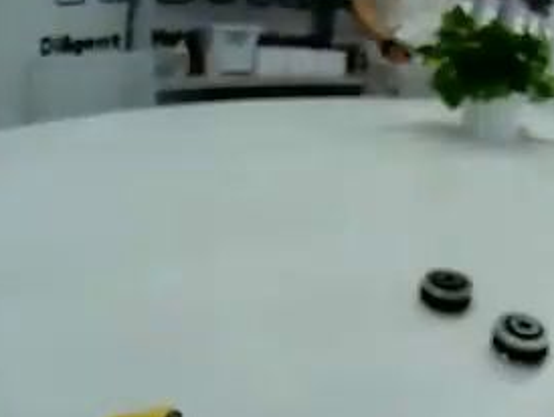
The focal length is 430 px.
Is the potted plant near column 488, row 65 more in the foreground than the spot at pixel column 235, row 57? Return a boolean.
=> true
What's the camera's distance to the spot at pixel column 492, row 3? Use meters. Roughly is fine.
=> about 3.17 meters
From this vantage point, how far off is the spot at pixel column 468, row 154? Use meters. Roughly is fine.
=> about 0.76 meters
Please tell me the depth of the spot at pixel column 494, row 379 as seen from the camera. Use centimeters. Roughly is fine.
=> about 23 centimeters
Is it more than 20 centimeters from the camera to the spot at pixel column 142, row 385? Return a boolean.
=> true
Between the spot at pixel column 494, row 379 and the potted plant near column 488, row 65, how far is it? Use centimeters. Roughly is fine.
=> about 78 centimeters
